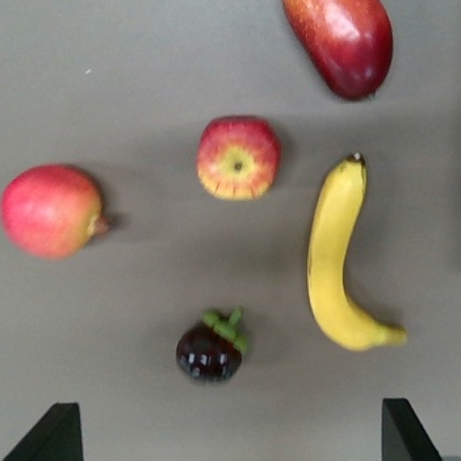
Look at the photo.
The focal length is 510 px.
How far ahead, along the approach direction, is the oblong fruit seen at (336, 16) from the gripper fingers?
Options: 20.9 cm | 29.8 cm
20.9 cm

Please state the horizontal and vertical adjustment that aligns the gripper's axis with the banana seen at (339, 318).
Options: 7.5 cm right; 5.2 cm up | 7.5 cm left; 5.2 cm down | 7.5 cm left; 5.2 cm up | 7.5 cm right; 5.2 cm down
7.5 cm right; 5.2 cm down

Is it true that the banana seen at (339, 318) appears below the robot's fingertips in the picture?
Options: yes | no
no

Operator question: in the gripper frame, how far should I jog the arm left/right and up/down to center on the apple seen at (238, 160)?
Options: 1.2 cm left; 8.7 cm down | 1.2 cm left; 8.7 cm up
1.2 cm left; 8.7 cm up

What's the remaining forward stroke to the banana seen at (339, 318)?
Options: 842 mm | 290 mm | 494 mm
290 mm

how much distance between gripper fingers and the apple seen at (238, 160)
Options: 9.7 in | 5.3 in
9.7 in

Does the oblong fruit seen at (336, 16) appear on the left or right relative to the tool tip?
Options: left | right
right

